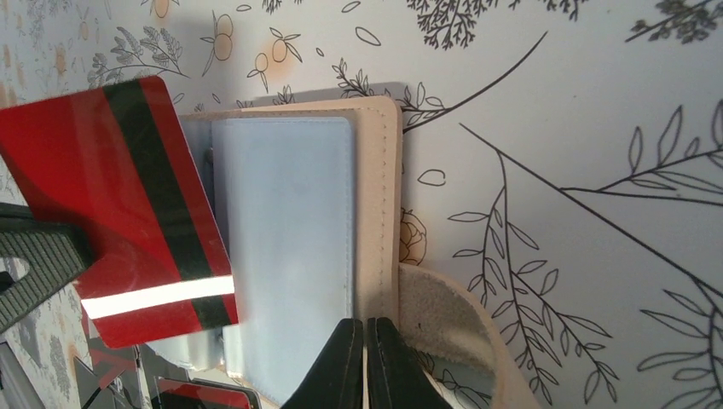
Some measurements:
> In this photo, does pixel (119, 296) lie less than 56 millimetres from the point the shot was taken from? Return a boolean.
false
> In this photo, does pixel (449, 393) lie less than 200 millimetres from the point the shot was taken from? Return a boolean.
true
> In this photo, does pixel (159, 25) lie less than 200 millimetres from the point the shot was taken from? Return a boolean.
true
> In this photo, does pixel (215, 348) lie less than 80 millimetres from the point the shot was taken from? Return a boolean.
false
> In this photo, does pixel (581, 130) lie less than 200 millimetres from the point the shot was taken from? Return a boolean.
true
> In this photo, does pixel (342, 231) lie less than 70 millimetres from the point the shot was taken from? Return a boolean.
false
